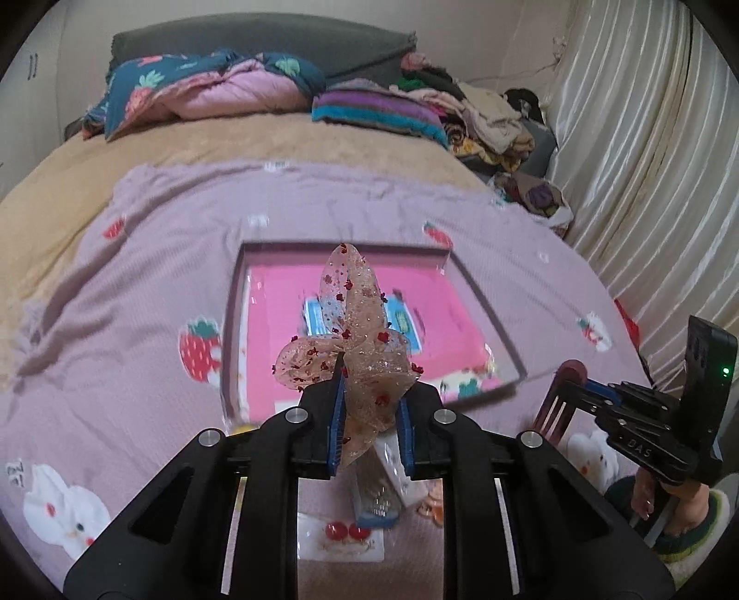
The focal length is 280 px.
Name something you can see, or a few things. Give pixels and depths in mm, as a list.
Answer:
- shallow box (233, 323): 264 mm
- sheer bow hair clip (358, 365): 100 mm

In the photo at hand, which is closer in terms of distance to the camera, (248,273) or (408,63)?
(248,273)

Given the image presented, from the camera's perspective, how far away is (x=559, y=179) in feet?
4.990

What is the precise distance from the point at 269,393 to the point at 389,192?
485 mm

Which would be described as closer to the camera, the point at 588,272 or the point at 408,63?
the point at 588,272

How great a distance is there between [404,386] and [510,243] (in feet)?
1.886

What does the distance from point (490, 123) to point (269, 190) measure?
62.25 inches

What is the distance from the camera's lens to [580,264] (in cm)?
57.2

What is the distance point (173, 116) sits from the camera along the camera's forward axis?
79.2 centimetres

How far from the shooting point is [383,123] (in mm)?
1020

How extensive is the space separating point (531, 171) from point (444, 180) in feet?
4.351

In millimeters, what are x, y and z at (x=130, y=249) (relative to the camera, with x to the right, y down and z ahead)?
(-342, -64, 297)

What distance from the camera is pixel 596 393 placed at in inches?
6.38

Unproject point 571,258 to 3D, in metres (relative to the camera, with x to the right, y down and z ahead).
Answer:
(0.518, -0.092, 0.592)

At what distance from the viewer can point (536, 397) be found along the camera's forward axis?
29.9 centimetres

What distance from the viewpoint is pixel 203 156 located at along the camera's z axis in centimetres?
58.3

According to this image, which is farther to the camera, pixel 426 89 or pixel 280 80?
pixel 426 89

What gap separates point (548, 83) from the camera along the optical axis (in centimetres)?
132.1
